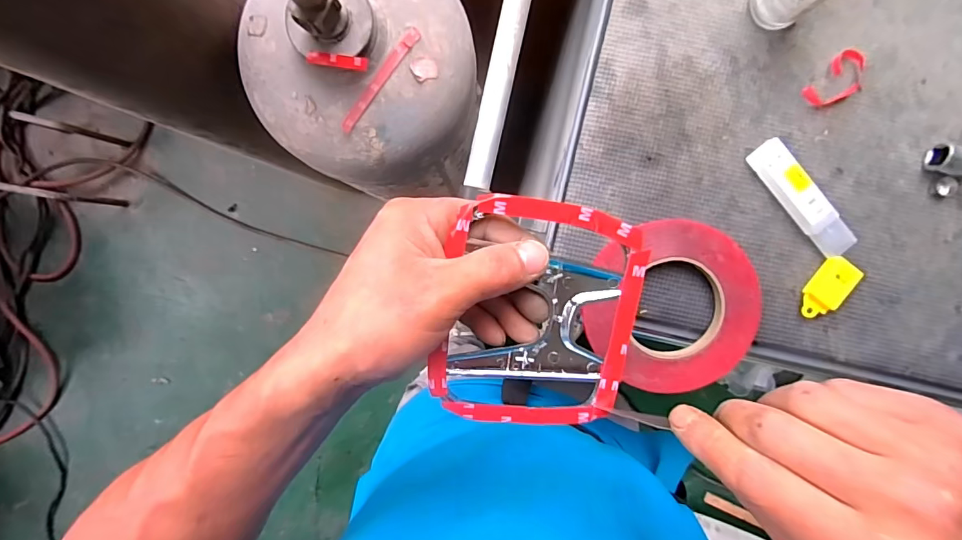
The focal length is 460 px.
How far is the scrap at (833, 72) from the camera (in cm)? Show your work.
Edge pixels: (863, 53), (811, 106)
Actual span ≈ 5.8 cm
Apparent span = √((863 - 811)² + (106 - 53)²) = 74 px
Depth = focal length · actual span / apparent span = 460 · 5.8 / 74 = 36.1 cm
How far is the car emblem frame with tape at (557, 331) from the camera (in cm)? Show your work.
Edge pixels: (538, 198), (538, 425)
Actual span ≈ 12.0 cm
Apparent span = 425 - 198 = 227 px
Depth = focal length · actual span / apparent span = 460 · 12.0 / 227 = 24.3 cm
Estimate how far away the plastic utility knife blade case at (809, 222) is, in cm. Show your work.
Edge pixels: (774, 137), (836, 311)
Actual span ≈ 14.5 cm
Apparent span = √((836 - 774)² + (311 - 137)²) = 185 px
Depth = focal length · actual span / apparent span = 460 · 14.5 / 185 = 36.1 cm
